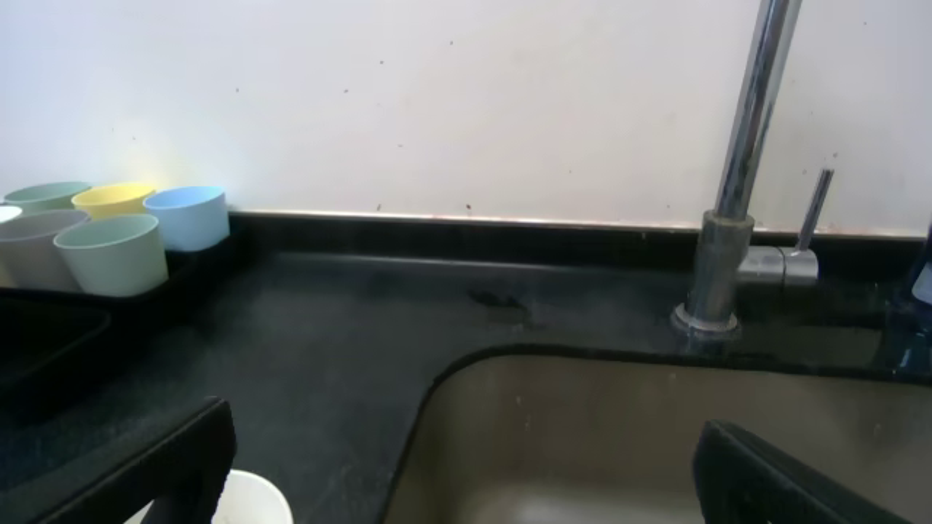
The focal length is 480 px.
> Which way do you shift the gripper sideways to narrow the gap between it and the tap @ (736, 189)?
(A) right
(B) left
A
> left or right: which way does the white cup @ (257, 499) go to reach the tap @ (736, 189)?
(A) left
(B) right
B
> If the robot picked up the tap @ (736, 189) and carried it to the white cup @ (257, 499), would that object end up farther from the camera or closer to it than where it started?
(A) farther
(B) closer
B
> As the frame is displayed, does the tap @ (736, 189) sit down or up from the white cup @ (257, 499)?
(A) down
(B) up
B
